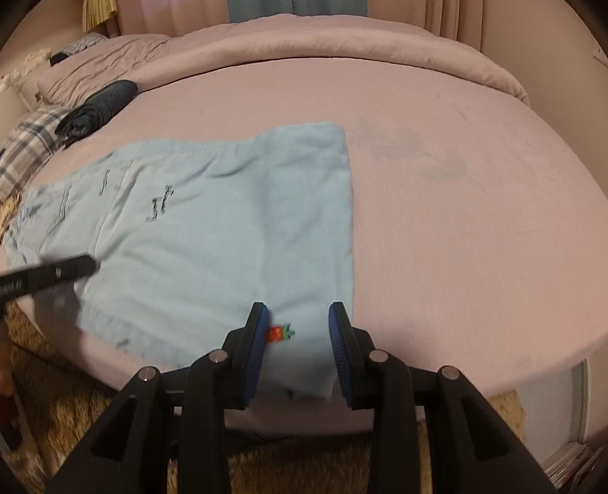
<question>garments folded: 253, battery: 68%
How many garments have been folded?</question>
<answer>253 garments</answer>
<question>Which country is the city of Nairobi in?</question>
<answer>Kenya</answer>
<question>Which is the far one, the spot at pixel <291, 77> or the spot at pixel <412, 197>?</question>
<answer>the spot at pixel <291, 77></answer>
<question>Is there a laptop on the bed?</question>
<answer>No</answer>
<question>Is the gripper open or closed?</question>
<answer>Open</answer>
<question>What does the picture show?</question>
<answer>A black two-fingered gripper is over a light blue garment laid out on a bed with pink bedding, with a rolled dark garment and plaid fabric to the left.</answer>
